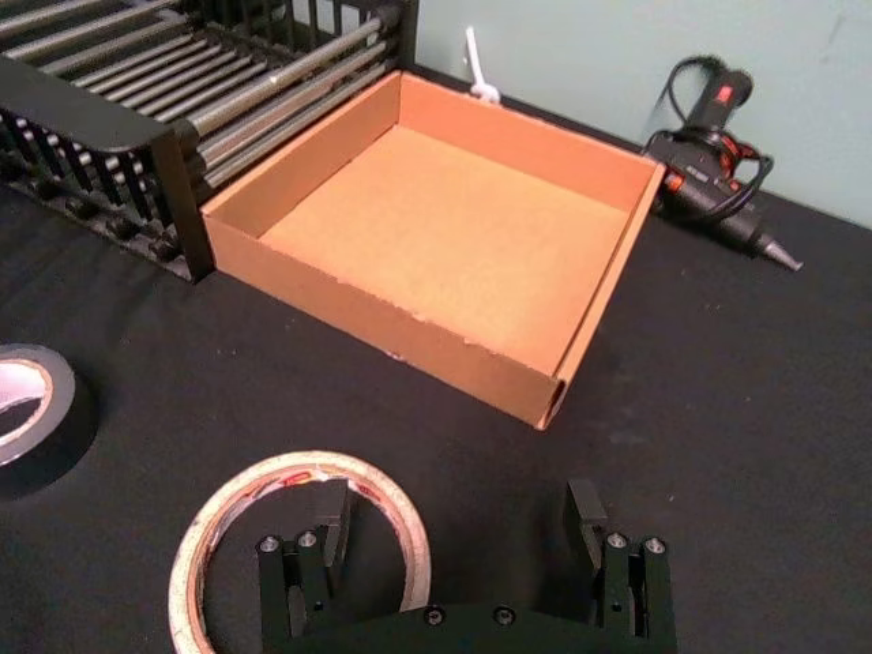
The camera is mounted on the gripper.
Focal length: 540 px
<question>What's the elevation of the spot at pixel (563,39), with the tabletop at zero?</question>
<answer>Approx. 2.1 in.</answer>
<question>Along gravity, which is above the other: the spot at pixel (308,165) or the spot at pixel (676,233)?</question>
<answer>The spot at pixel (308,165).</answer>
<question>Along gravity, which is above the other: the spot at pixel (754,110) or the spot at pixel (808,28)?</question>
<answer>The spot at pixel (808,28).</answer>
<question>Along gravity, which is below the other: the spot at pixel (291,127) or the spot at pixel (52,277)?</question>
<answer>The spot at pixel (52,277).</answer>
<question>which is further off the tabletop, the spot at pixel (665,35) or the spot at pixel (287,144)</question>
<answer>The spot at pixel (665,35).</answer>
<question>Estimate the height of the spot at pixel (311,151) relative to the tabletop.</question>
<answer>Approx. 1.2 in.</answer>
